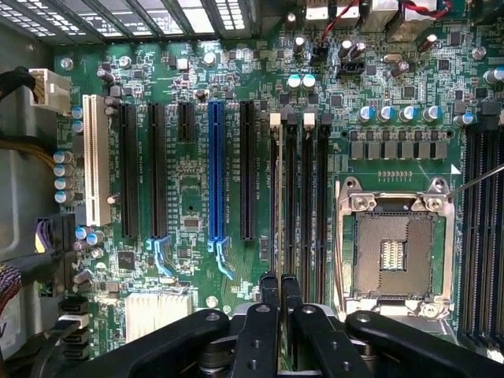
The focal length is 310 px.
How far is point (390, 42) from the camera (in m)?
0.196
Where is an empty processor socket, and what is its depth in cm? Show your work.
Pixel: (394, 249)
Opposite edges: (392, 297), (394, 212)
Apparent span = sqrt((394 - 392)**2 + (297 - 212)**2) = 85 px
Actual span ~ 5.6 cm
Depth = focal length * actual span / apparent span = 310 * 5.6 / 85 = 20.4 cm
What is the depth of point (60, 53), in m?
0.212
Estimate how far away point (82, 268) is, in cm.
22.1
